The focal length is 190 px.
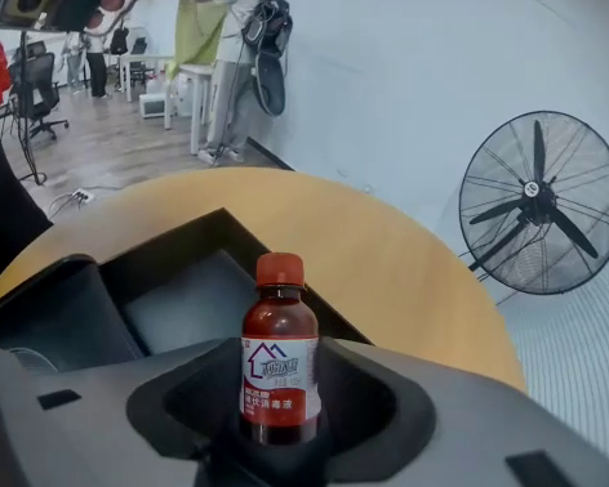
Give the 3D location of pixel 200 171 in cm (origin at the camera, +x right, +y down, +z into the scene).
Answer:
(-17.5, -12.4, 29.4)

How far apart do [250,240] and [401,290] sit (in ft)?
0.800

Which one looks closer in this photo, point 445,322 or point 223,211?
point 223,211

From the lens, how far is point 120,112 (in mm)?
1529

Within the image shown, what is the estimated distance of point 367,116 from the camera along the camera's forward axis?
1.257 meters

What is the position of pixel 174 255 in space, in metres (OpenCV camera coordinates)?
(-0.129, 0.012, 0.170)

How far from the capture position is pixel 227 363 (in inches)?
3.13

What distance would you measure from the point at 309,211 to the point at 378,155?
1.273m

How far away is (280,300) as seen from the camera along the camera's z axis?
105 mm

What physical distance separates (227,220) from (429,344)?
1.040 feet

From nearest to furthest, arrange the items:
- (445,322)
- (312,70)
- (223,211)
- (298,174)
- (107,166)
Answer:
1. (223,211)
2. (445,322)
3. (298,174)
4. (107,166)
5. (312,70)

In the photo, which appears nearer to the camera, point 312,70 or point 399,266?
point 399,266

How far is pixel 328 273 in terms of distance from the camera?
0.257 m

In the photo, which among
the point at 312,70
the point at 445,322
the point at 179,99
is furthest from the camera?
the point at 179,99

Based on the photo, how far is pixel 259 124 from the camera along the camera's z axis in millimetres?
1858

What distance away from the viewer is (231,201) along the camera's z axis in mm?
275

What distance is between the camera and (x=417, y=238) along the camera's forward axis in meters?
0.426

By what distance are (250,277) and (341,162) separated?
60.42 inches

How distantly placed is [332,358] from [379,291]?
20.9 cm

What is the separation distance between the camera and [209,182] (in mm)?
286

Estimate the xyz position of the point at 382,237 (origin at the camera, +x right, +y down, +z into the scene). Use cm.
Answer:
(14.9, -1.1, 36.6)

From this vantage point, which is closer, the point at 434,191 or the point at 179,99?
the point at 434,191

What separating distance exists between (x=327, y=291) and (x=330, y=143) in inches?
61.67
